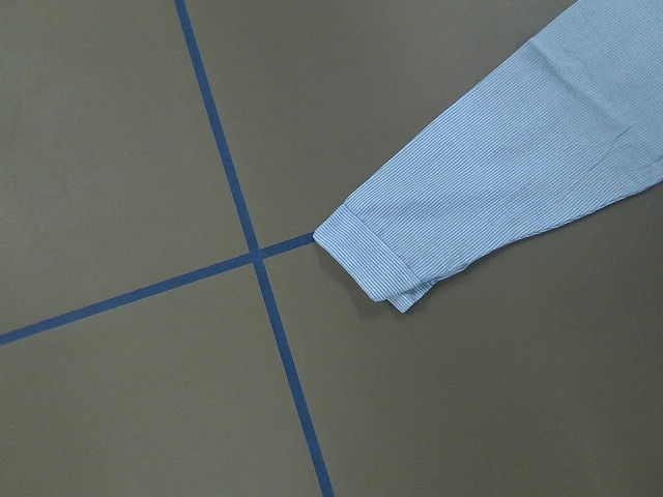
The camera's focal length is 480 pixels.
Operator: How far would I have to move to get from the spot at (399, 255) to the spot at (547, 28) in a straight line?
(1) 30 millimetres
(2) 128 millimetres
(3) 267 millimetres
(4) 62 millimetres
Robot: (3) 267 millimetres
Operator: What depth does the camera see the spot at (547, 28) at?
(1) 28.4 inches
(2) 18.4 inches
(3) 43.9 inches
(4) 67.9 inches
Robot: (2) 18.4 inches
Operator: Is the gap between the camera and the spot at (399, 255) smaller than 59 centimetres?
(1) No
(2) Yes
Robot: (2) Yes
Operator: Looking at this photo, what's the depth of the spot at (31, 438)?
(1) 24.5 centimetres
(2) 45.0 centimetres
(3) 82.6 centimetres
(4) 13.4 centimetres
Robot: (2) 45.0 centimetres
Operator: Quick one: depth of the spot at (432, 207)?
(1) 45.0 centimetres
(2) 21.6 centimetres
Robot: (1) 45.0 centimetres
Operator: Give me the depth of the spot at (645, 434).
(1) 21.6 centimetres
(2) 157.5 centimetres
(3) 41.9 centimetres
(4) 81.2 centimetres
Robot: (3) 41.9 centimetres
